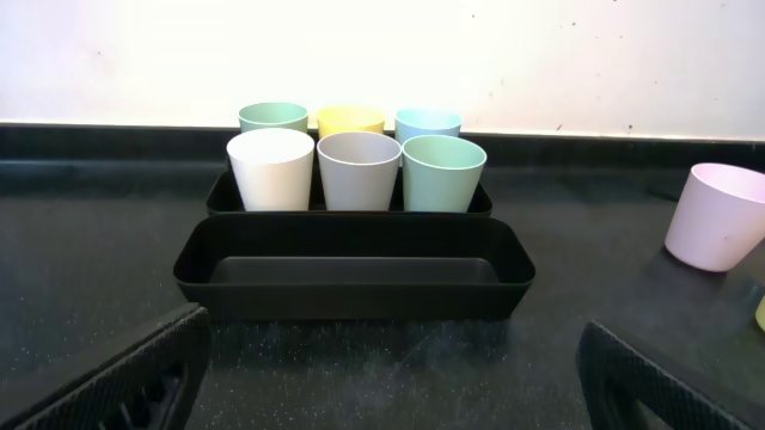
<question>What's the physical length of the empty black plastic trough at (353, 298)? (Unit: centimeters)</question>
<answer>26.0 cm</answer>
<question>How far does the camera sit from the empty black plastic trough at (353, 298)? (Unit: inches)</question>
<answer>10.6 in</answer>
